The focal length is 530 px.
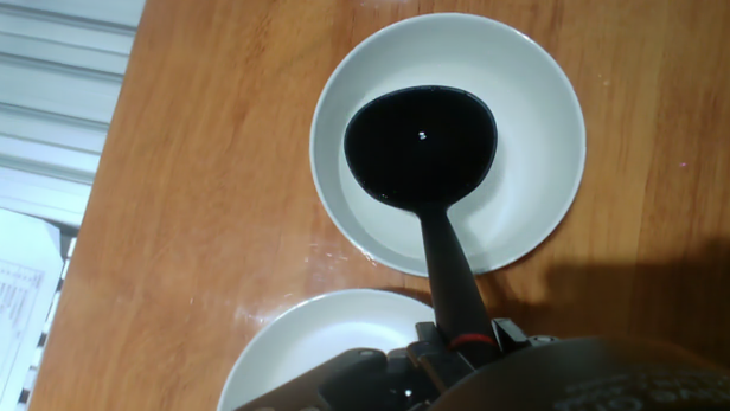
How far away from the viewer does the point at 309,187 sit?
0.438 m

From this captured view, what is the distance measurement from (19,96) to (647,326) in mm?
551

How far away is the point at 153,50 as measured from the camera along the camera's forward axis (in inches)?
18.57

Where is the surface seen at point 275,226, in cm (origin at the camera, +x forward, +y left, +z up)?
(43.4, 7.2, -1.7)

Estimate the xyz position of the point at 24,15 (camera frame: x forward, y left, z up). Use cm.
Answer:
(49.0, 30.8, 17.1)

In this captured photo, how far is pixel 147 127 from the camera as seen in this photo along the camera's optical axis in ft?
1.506

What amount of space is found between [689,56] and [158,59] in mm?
442

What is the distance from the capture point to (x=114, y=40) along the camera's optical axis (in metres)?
0.477

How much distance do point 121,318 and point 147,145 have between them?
14.3cm

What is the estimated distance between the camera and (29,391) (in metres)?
0.425

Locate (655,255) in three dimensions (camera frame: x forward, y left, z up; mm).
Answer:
(406, -221, -38)

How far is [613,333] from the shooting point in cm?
39.9

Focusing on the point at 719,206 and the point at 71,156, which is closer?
the point at 719,206

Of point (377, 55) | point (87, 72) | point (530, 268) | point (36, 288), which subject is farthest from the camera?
point (87, 72)

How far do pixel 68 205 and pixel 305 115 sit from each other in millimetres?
211

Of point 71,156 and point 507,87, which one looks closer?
point 507,87

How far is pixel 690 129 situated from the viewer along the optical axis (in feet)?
1.379

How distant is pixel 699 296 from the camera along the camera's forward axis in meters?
0.398

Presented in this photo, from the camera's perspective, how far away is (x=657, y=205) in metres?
0.412

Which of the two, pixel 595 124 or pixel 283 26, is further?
pixel 283 26

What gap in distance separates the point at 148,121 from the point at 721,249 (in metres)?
0.468

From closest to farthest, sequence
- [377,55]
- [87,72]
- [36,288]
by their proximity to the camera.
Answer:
[377,55] → [36,288] → [87,72]

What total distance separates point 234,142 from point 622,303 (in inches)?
13.08
